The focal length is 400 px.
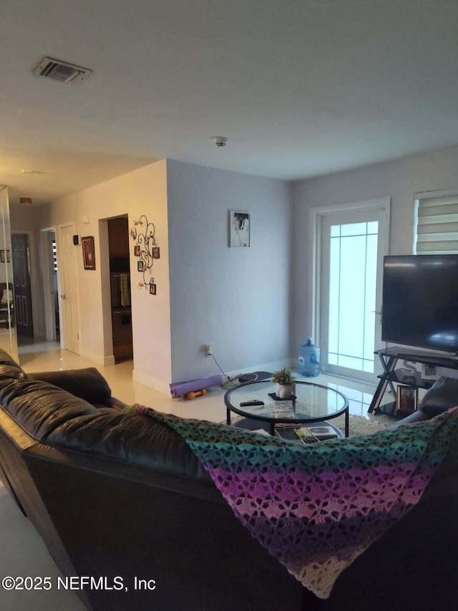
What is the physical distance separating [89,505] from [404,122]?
3162 mm

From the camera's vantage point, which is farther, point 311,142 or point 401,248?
point 401,248

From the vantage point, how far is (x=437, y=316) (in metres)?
3.49

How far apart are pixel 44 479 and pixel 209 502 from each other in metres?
0.59

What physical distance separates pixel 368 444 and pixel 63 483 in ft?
3.04

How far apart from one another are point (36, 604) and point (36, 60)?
2534 millimetres

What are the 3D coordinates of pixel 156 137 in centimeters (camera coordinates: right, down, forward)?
(-59, -137, 327)

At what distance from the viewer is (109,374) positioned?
201 inches

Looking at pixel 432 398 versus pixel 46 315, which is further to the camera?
pixel 46 315

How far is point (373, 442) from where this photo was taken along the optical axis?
1.13 meters

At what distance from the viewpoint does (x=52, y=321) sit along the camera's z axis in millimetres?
7469

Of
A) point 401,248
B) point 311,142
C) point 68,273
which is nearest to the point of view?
point 311,142

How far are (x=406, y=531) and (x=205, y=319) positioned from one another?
11.4 ft

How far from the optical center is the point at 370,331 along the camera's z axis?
4.61 meters

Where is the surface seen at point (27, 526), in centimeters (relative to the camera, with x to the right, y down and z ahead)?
(-112, 122, 222)

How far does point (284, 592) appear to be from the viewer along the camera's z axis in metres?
1.09

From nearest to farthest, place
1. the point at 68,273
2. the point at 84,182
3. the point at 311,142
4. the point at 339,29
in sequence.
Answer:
1. the point at 339,29
2. the point at 311,142
3. the point at 84,182
4. the point at 68,273

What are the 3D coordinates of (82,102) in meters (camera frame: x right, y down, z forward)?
(-0.93, -1.29, 2.55)

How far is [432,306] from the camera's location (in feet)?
11.5

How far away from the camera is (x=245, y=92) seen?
7.97 ft

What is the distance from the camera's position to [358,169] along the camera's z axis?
14.7 ft

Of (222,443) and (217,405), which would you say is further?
(217,405)

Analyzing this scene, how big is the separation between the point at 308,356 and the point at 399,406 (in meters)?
1.60
